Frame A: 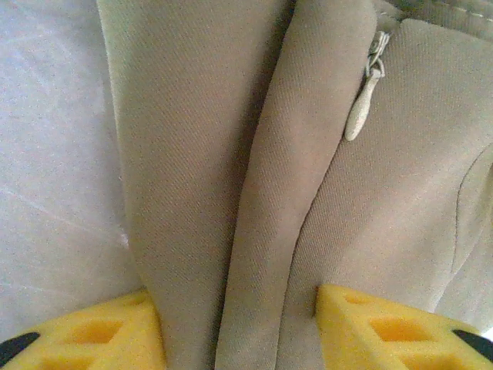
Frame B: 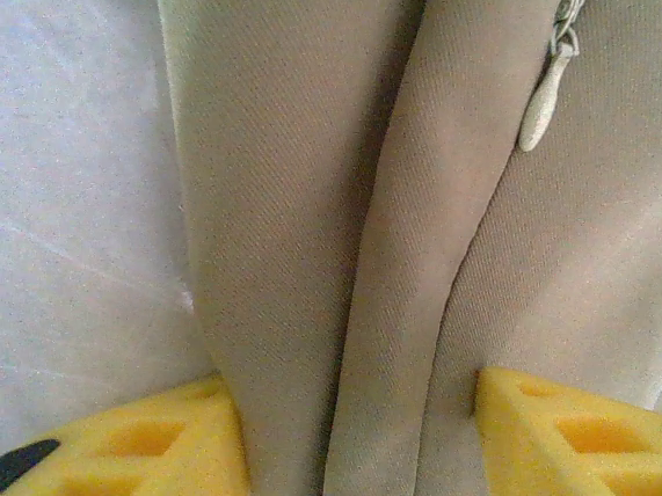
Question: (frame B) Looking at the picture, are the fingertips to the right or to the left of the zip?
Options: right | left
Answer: left

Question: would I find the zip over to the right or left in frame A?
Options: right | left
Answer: right

